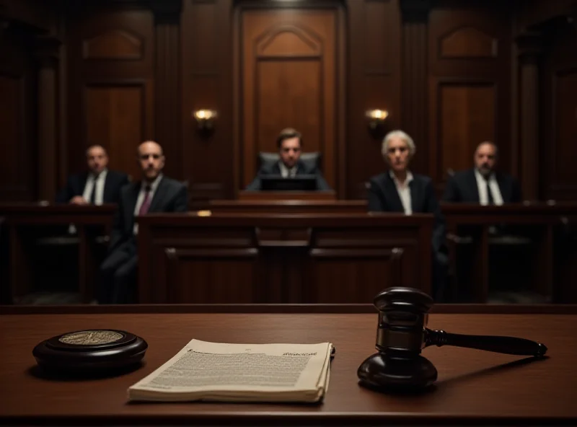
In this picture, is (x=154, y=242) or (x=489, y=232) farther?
(x=489, y=232)

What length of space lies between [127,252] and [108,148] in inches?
155

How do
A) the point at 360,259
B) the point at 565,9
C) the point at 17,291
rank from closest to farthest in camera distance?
the point at 360,259
the point at 17,291
the point at 565,9

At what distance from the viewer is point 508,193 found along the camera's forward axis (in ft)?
21.1

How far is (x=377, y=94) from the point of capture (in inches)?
322

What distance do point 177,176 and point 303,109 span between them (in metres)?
1.77

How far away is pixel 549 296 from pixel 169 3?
5.65 meters

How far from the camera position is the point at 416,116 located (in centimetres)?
819

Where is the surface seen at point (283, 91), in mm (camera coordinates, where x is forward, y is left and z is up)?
(8391, 59, 1535)

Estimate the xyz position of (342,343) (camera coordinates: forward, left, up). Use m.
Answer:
(1.31, -0.11, -0.26)

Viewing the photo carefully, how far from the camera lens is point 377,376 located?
977 millimetres

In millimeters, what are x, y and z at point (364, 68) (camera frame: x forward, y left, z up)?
(8180, -931, 1779)

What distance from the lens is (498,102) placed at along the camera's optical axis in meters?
8.32

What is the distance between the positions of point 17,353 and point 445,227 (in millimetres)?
3988

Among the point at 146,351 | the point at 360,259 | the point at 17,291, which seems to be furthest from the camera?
the point at 17,291

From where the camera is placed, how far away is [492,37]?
8305mm

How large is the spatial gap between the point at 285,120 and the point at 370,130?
107 cm

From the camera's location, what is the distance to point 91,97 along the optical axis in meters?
8.37

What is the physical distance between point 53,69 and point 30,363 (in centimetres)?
785

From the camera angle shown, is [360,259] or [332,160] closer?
[360,259]

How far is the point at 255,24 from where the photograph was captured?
8383mm

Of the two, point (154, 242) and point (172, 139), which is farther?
point (172, 139)

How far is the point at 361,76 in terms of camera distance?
8.18 m
